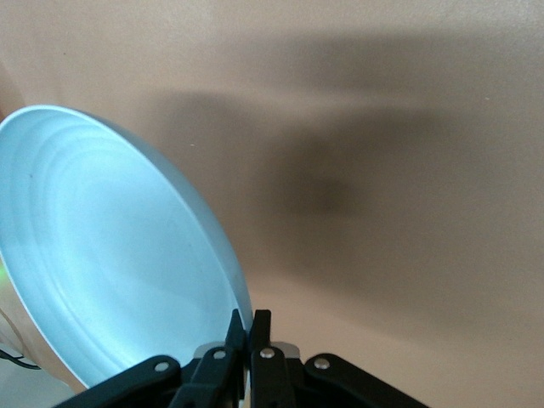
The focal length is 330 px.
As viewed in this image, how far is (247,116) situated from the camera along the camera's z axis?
284 mm

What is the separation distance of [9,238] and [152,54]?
19.6cm

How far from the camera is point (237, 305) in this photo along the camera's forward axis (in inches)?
5.57

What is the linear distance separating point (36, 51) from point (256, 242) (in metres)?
0.333

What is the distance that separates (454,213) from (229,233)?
214 millimetres

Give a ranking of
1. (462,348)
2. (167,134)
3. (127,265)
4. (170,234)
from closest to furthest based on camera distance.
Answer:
1. (170,234)
2. (127,265)
3. (462,348)
4. (167,134)

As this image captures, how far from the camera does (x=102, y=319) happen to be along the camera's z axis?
0.738 ft

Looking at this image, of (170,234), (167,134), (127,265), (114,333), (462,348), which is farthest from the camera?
(167,134)

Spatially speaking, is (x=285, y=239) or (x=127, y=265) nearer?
(x=127, y=265)

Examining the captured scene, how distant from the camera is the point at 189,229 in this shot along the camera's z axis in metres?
0.164

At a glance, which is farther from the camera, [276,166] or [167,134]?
[167,134]

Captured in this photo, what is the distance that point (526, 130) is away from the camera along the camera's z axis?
20.1 cm

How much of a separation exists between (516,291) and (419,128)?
0.471 feet

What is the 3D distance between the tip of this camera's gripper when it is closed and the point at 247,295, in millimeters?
23

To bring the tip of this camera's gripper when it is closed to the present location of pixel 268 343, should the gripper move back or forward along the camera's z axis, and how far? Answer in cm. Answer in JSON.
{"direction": "back", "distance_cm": 3.7}

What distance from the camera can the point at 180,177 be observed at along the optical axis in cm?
14.3

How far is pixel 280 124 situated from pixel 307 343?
0.247 m

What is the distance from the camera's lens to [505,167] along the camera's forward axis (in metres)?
0.214

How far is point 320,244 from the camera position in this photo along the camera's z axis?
1.008 ft

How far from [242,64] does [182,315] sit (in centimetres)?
19.6

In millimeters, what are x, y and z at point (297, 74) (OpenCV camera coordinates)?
(18, -100, 250)

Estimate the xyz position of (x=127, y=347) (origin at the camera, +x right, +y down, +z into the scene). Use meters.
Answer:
(-0.100, 0.097, 0.223)

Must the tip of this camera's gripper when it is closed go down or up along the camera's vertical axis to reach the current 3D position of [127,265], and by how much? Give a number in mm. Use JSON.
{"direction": "up", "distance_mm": 23}

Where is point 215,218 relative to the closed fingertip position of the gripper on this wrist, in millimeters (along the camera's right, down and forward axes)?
(-15, -54, -17)

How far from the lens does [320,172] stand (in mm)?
276

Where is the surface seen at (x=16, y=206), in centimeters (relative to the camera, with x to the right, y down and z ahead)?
(-15.4, 0.1, 19.4)

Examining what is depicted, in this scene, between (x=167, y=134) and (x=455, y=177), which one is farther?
(x=167, y=134)
